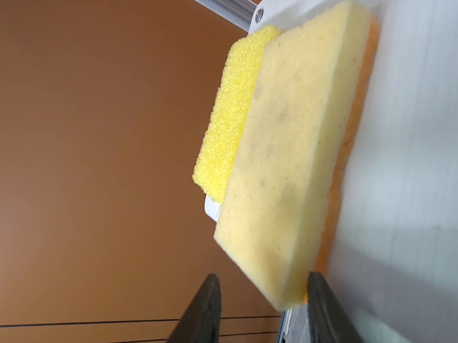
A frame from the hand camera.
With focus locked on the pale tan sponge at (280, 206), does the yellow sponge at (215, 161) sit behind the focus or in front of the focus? behind the focus
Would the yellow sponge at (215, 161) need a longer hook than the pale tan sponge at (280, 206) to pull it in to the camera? yes
